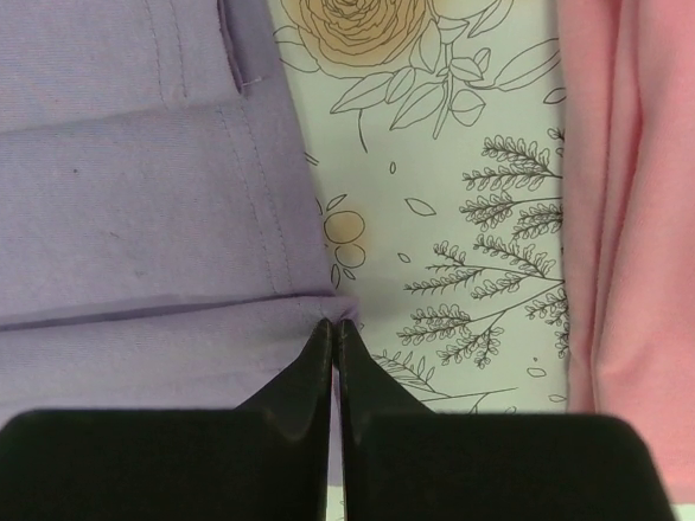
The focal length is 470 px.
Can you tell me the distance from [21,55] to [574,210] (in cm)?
16.1

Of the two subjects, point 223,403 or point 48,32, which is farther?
point 223,403

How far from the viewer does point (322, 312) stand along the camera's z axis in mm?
154

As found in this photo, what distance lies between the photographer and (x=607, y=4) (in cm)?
10.4

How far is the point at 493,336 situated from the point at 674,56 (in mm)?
95

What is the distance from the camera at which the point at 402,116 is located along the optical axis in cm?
13.1

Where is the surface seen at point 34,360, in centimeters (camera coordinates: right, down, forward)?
(-11.4, 3.7, 16.6)

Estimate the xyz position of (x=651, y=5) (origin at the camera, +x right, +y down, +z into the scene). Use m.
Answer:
(0.061, -0.051, 0.094)

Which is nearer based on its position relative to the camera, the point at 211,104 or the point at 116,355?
the point at 211,104

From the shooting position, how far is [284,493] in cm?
4.9

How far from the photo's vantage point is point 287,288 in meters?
0.155

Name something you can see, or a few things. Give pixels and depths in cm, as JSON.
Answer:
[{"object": "folded pink t-shirt", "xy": [637, 218], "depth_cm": 11.5}]

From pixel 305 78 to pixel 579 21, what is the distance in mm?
68

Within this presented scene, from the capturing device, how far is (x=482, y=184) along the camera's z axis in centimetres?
13.8

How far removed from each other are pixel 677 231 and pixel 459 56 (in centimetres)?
7.1

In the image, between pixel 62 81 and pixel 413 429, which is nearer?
pixel 413 429

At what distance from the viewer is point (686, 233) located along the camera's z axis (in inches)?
4.60

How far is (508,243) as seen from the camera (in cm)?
14.6
